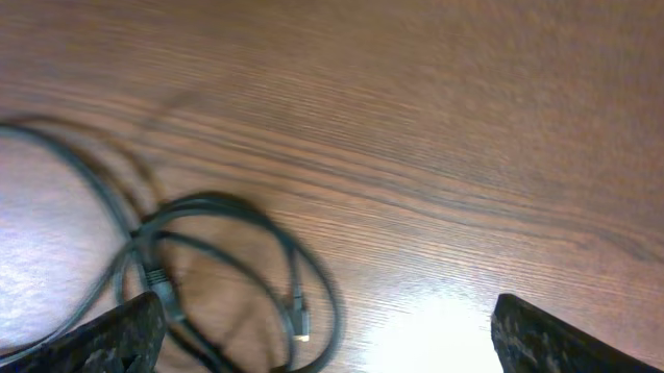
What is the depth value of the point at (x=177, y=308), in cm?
23.5
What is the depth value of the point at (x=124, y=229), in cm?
22.8
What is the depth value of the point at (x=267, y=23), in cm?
21.7
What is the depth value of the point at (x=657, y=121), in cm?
23.1
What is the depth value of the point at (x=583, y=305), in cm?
24.4
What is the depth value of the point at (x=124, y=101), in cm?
21.9
